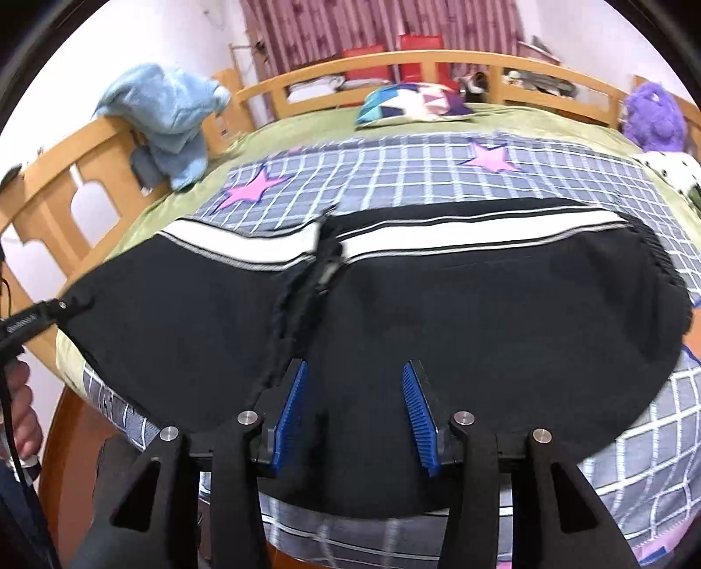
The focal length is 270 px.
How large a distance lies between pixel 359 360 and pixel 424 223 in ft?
0.53

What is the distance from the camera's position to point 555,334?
0.16 metres

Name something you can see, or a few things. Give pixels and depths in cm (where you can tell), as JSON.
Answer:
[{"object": "patterned pillow", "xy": [412, 102], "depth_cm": 64.6}, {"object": "checked blanket", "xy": [394, 174], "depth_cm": 40.9}, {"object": "wooden bed rail", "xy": [437, 57]}, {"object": "blue towel", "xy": [166, 114], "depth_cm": 48.3}]

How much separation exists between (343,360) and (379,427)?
5.6cm

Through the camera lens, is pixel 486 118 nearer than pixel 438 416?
No

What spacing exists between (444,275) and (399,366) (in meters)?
0.09

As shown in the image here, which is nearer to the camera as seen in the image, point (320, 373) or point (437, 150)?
point (320, 373)

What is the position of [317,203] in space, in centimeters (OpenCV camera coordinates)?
(-5.7, -14.3, 38.6)

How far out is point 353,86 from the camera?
1.50 metres

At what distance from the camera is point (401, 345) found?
0.606ft

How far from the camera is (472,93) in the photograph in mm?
1329

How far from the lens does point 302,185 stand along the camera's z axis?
44.7 centimetres

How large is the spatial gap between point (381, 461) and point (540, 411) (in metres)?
0.10

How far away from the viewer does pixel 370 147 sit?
0.49 m

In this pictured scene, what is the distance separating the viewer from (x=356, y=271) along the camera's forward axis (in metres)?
0.24

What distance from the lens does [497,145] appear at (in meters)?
0.41

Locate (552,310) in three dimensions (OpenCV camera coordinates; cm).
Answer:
(15.5, 1.0, 17.3)

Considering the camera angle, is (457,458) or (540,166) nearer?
(457,458)
